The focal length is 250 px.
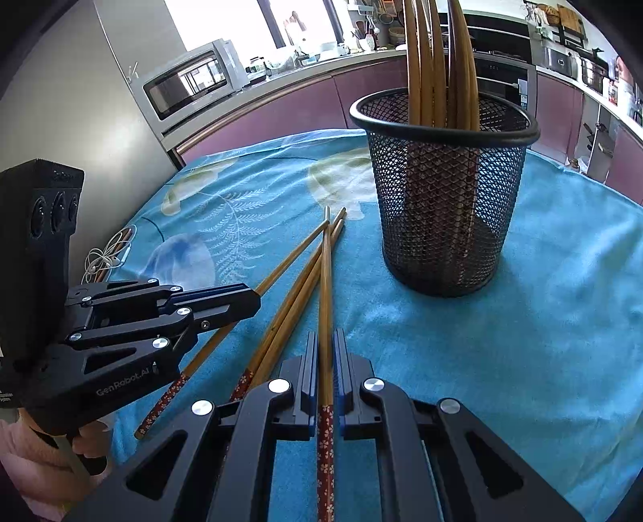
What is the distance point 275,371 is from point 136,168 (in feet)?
1.838

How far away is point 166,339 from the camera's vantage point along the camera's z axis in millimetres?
87

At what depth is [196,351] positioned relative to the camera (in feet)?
0.514

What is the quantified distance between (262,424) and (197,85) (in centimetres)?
99.4

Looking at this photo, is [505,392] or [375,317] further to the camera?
[375,317]

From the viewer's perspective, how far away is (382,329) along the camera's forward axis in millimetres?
133

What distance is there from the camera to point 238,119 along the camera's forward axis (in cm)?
62.5

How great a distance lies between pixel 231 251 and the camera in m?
0.213

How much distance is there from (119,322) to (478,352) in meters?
0.209

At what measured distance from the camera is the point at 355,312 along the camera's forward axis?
0.473ft

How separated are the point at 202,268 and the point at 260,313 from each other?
0.092 m

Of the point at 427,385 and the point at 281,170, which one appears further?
the point at 281,170

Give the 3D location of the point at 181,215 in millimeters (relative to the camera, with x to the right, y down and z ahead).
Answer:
(-198, -88, 298)

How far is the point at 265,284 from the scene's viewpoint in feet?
0.546

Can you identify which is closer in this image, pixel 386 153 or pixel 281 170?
pixel 386 153

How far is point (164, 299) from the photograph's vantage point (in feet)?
0.434

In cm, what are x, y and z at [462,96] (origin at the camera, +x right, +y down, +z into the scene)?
(7.4, -9.7, 8.9)
